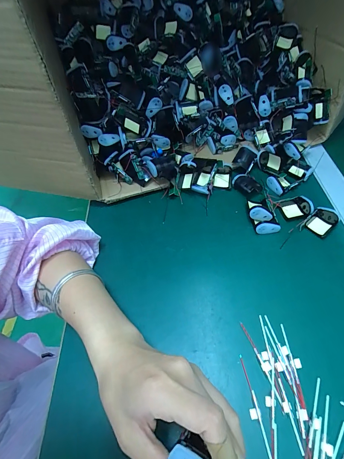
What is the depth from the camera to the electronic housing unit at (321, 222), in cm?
39.3
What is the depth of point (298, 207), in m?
0.40
